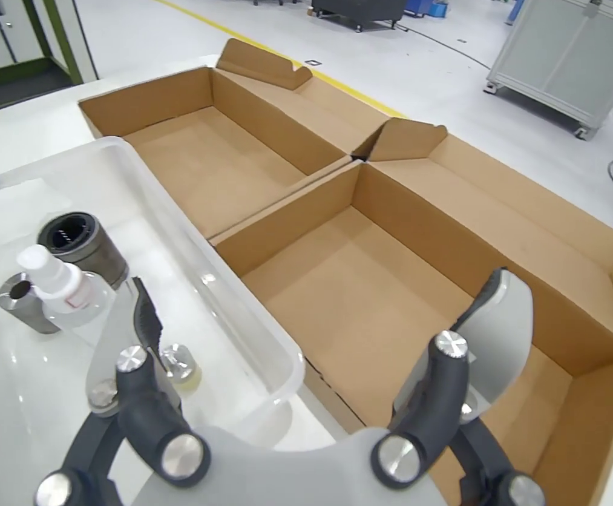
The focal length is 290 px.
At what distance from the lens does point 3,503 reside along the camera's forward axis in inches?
7.01

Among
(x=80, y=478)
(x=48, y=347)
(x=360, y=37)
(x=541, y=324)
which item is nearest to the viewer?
(x=80, y=478)

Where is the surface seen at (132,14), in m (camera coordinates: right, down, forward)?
(-1.791, -2.442, 2.816)

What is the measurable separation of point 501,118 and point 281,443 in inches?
109.96

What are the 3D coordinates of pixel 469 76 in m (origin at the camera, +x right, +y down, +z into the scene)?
(1.584, -1.730, 2.784)

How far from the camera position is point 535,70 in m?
2.263

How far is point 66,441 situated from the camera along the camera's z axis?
21.1 centimetres

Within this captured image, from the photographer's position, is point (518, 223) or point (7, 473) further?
point (518, 223)

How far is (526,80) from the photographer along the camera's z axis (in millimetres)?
2337

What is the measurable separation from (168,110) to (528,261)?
21.54 inches

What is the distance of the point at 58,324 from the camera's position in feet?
0.587

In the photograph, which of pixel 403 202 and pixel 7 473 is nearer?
pixel 7 473

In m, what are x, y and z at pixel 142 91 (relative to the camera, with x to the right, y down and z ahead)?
(-0.250, -0.244, 0.427)

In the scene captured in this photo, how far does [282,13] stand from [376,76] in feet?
6.231

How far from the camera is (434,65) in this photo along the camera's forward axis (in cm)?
283.4

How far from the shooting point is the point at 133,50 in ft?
7.271

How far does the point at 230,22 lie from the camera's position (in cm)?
291.6

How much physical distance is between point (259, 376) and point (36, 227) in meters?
0.275

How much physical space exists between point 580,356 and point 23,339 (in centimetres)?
53.2

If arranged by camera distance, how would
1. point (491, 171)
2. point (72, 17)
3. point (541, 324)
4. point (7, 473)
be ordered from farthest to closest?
point (72, 17), point (491, 171), point (541, 324), point (7, 473)

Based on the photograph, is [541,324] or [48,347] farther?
[541,324]

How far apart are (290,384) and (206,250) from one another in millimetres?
112

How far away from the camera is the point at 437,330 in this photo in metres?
0.296
